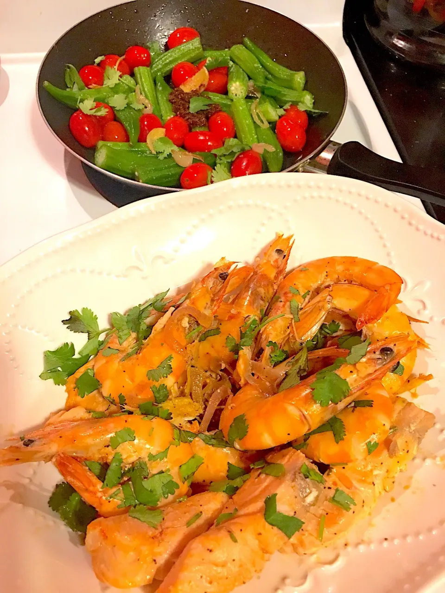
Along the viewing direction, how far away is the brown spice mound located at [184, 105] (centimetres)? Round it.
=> It's about 60 centimetres away.
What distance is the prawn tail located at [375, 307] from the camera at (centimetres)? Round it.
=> Depth: 41 centimetres.
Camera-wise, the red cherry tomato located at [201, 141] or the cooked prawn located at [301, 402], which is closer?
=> The cooked prawn is in front.
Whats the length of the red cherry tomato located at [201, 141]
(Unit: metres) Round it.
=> It measures roughly 0.03 metres.
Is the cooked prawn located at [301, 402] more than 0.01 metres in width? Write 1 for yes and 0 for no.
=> 1
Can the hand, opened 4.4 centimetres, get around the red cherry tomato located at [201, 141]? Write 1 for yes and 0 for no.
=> 1
